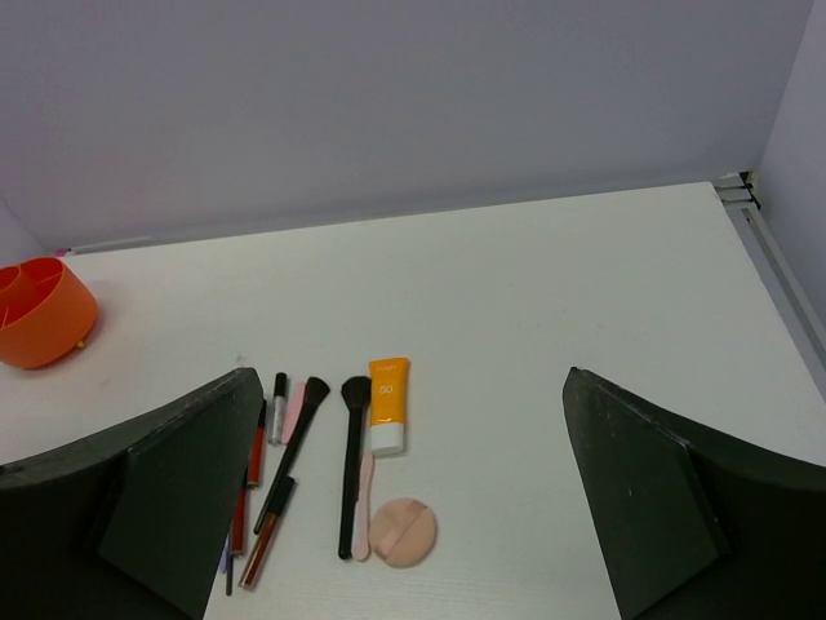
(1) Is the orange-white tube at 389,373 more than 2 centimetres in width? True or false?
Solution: true
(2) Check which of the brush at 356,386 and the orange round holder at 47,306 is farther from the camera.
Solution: The orange round holder is more distant.
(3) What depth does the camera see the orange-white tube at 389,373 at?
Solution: The orange-white tube at 389,373 sits about 55.2 centimetres away.
